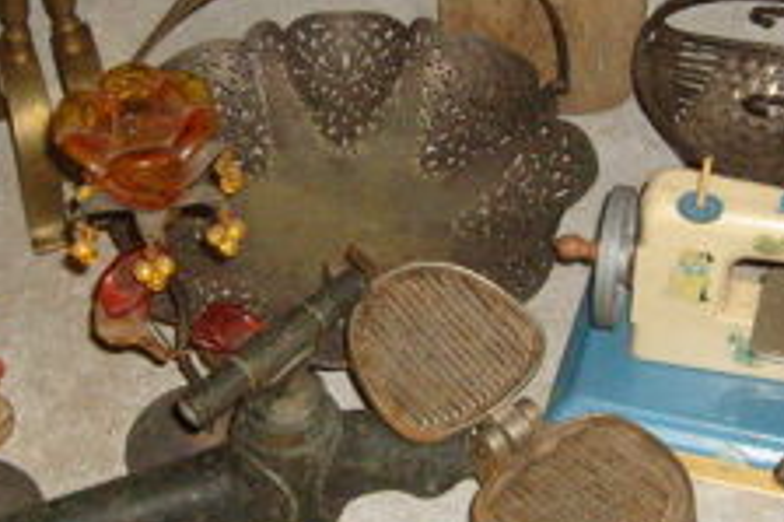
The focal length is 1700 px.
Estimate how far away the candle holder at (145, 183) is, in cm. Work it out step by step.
Edge pixels: (132, 61), (191, 453)
Physical span ≈ 20.6 cm
Span in the image = √((191 - 132)² + (453 - 61)²) = 396 px
Distance from the camera = focal length · physical span / span in the image = 1700 · 20.6 / 396 = 88.4 cm
